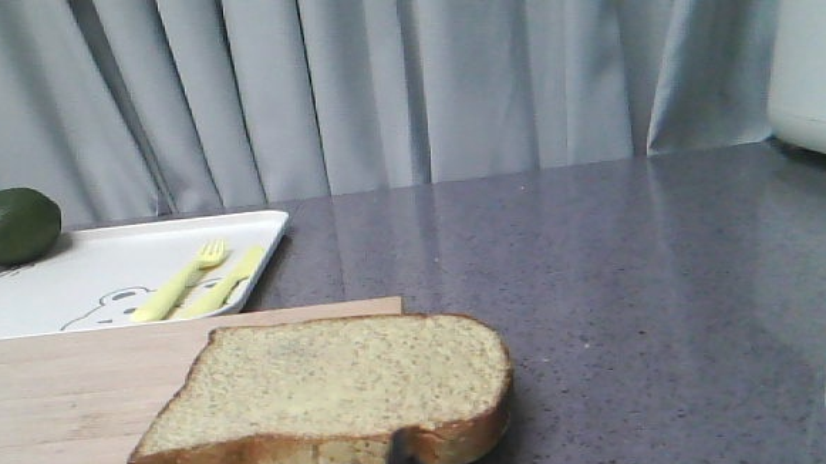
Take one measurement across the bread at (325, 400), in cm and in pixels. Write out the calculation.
Real size ≈ 14.0 cm
Edge pixels: (157, 416), (510, 384)
Size in the image = √((510 − 157)² + (416 − 384)²) = 354 px
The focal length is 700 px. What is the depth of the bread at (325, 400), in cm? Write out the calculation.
Distance = focal length × real size / size in the image = 700 × 14.0 / 354 = 27.7 cm
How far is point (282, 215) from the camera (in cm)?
64.9
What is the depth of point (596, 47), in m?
0.678
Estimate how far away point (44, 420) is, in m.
0.328
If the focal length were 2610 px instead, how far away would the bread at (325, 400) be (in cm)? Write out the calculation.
Distance = focal length × real size / size in the image = 2610 × 14.0 / 354 = 103.2 cm
